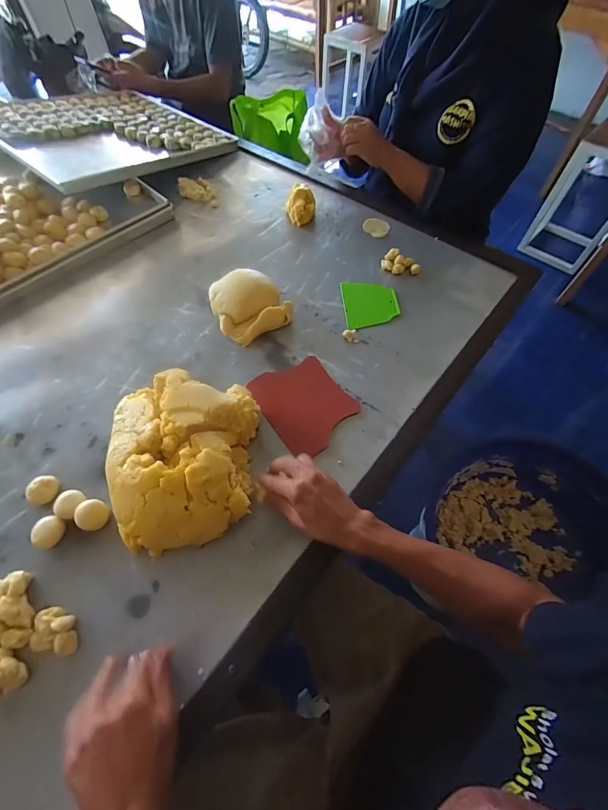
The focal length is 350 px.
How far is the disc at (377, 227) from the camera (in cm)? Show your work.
Opposite edges: (362, 228), (390, 228)
Actual size ~ 6.5 cm
Size in pixels = 390 - 362 = 28 px
Depth = focal length * actual size / size in pixels = 350 * 6.5 / 28 = 81.2 cm
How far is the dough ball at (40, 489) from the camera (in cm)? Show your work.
Opposite edges: (24, 491), (59, 491)
Actual size ~ 4.9 cm
Size in pixels = 59 - 24 = 35 px
Depth = focal length * actual size / size in pixels = 350 * 4.9 / 35 = 49.0 cm
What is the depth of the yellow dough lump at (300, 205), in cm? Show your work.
Opposite edges: (300, 184), (300, 227)
Actual size ~ 10.1 cm
Size in pixels = 227 - 184 = 43 px
Depth = focal length * actual size / size in pixels = 350 * 10.1 / 43 = 82.2 cm
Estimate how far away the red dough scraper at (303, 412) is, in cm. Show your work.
Opposite edges: (263, 373), (321, 452)
Actual size ~ 16.0 cm
Size in pixels = sqrt((321 - 263)**2 + (452 - 373)**2) = 98 px
Depth = focal length * actual size / size in pixels = 350 * 16.0 / 98 = 57.1 cm
